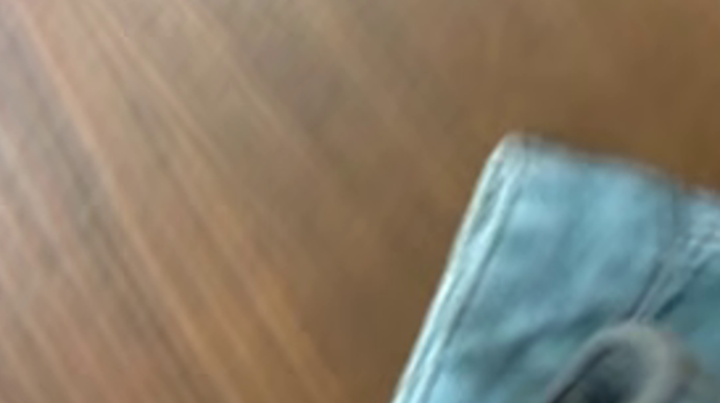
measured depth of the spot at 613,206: 19.2cm.
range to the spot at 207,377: 20.1cm.
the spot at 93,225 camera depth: 19.8cm.
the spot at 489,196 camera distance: 19.4cm.
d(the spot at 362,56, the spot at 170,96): 4.3cm.
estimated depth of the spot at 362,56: 19.2cm.
